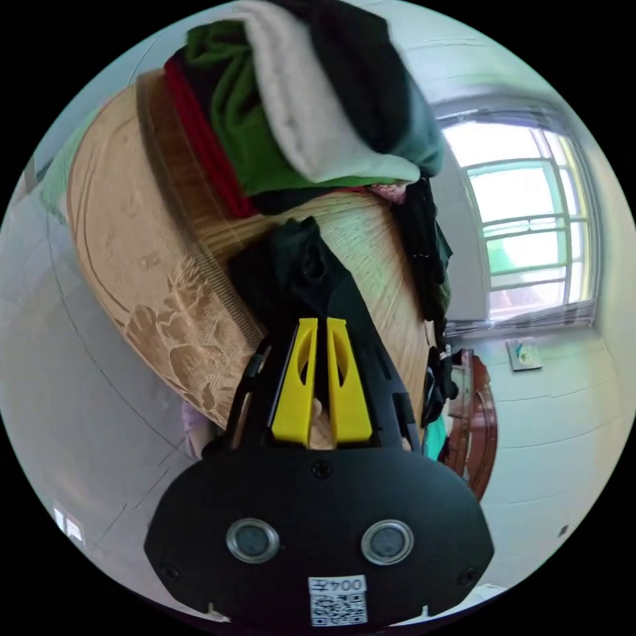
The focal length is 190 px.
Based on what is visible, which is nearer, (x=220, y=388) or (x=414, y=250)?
(x=220, y=388)

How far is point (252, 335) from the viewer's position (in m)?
0.199

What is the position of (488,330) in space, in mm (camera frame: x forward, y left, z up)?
(2159, -2545, -81)

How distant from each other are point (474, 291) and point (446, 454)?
2139 millimetres

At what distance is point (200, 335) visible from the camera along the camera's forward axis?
0.606ft

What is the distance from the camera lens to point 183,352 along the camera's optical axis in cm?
18.8

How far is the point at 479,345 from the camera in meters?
2.234

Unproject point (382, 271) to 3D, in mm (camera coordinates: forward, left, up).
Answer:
(511, -178, 154)

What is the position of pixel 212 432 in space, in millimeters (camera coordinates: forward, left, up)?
(584, 422, -417)

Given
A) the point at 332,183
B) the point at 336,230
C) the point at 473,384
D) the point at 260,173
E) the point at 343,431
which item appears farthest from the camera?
the point at 473,384

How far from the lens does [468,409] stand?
153.6 cm

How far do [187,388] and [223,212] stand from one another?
0.242 meters

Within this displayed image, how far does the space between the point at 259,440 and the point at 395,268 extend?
678 millimetres

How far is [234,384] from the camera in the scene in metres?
0.211

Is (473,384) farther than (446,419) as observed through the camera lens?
Yes

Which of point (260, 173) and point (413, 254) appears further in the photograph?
point (413, 254)

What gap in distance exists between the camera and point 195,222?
153 millimetres

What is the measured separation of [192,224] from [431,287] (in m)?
0.924

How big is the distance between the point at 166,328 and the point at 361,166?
267mm

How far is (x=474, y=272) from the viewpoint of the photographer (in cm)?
196.3

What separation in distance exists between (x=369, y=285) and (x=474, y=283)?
8.574 feet

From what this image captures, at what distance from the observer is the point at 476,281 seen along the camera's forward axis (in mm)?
2008

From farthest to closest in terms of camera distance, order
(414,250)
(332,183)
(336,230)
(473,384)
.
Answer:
(473,384) → (414,250) → (336,230) → (332,183)
